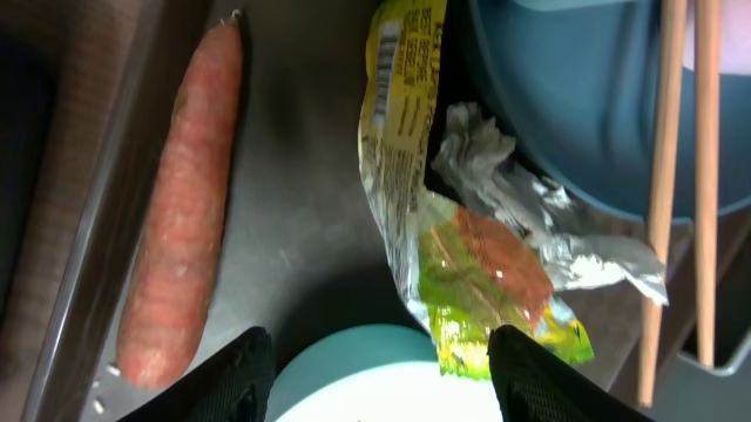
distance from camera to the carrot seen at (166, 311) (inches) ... 4.9
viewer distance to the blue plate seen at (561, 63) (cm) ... 16.7
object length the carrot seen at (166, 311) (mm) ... 128
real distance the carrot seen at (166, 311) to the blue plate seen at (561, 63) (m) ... 0.185
